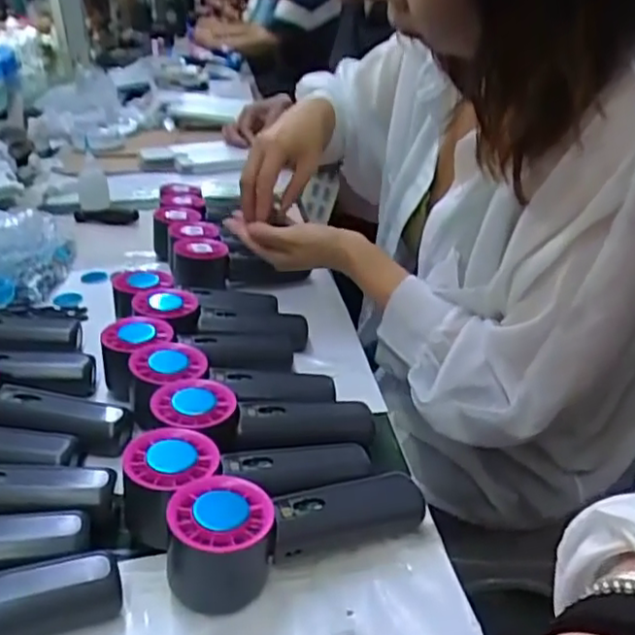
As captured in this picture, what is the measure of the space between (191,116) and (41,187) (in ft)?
1.769

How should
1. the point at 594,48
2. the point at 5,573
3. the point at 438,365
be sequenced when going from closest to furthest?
the point at 5,573 < the point at 594,48 < the point at 438,365

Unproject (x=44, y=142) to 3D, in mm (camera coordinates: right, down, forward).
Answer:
(-561, -360, 1346)

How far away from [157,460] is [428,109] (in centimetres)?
46.9

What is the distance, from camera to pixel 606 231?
1.579 feet

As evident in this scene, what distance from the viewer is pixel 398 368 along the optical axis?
2.021 ft

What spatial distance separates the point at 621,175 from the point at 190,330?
1.178ft

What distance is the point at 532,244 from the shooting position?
53.2 centimetres

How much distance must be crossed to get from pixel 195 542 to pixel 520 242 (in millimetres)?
355

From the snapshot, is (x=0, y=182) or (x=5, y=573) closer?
(x=5, y=573)

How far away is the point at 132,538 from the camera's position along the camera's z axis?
0.405 m

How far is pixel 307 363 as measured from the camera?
0.590 metres

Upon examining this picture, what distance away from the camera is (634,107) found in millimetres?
460

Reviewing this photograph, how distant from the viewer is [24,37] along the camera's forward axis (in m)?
2.480

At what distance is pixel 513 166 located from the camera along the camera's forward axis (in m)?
0.507

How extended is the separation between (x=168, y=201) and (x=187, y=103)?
2.676 ft

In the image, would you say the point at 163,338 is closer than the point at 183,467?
No

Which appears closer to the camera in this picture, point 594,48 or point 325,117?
point 594,48

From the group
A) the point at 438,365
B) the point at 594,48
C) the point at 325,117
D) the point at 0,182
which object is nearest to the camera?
the point at 594,48

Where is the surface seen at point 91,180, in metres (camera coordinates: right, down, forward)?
(-0.331, -0.202, 0.962)

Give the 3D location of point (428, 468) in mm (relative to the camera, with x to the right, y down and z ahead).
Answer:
(114, 154, 670)

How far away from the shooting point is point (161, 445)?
404 millimetres

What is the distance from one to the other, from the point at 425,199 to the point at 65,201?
591 mm
